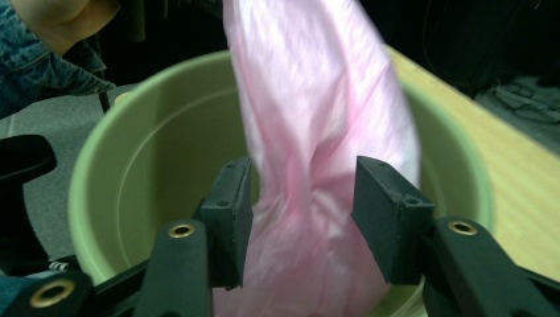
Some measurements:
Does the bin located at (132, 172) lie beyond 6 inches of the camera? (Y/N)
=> Y
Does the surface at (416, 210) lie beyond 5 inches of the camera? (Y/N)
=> N
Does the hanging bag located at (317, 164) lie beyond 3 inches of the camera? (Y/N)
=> Y
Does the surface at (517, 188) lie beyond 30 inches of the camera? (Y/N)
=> N
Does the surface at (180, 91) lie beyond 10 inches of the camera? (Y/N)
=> N
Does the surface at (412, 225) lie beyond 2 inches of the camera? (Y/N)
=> Y
